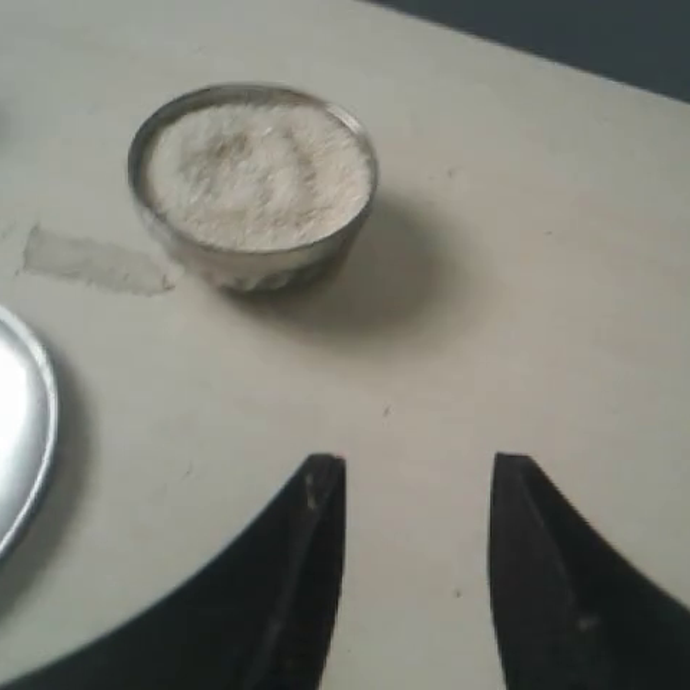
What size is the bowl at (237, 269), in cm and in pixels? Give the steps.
Real size ~ 13.4 cm
Opposite edges: (130, 187), (375, 187)
Size in pixels = 375 - 130 = 245 px
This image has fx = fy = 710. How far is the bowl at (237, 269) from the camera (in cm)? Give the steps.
Depth = focal length * real size / size in pixels = 710 * 13.4 / 245 = 38.8 cm
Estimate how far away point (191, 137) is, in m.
0.416
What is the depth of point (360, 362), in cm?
41.9
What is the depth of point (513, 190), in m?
0.534
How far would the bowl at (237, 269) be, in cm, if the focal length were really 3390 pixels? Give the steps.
Depth = focal length * real size / size in pixels = 3390 * 13.4 / 245 = 185.4 cm
